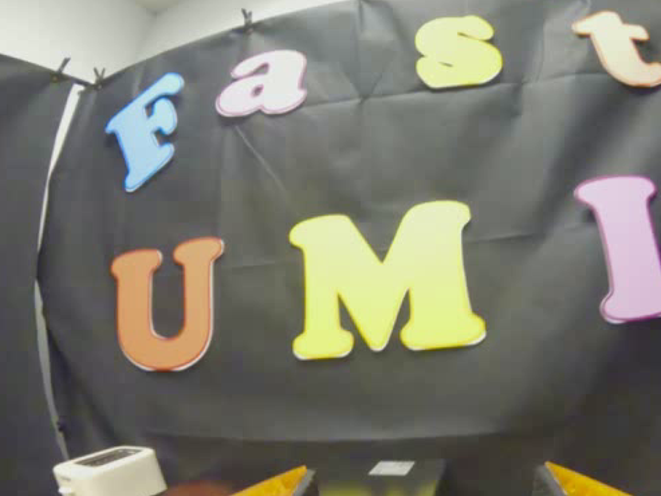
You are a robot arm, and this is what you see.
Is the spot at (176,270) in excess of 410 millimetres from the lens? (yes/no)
yes

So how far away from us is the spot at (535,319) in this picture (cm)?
Roughly 67.1 centimetres.

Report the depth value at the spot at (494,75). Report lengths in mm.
Roughly 842 millimetres.

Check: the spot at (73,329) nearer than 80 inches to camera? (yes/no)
yes

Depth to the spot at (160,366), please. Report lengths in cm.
Close to 86.1 centimetres.

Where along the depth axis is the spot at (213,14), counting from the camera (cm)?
That's 167.4 centimetres.

